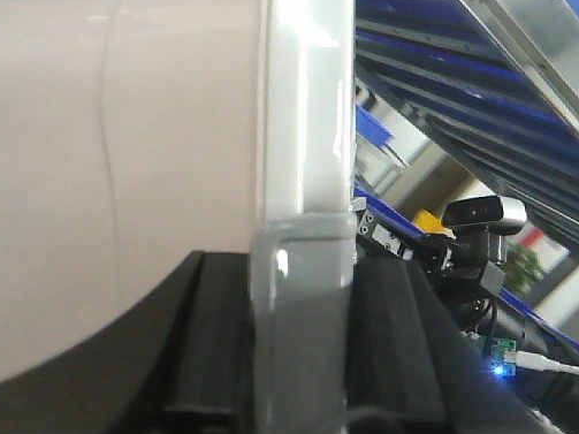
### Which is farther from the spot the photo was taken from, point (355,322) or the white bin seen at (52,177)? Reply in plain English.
Measured from the camera, the farther of point (355,322) and the white bin seen at (52,177) is the white bin seen at (52,177).

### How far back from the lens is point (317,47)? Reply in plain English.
The image puts point (317,47) at a depth of 10.4 cm.

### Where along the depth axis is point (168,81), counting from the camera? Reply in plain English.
The z-distance from the camera to point (168,81) is 13.7 cm.

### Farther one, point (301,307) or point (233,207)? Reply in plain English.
In terms of distance to the camera, between point (301,307) and point (233,207) the larger belongs to point (233,207).

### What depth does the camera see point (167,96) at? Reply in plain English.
From the lens, point (167,96) is about 13.8 cm away.

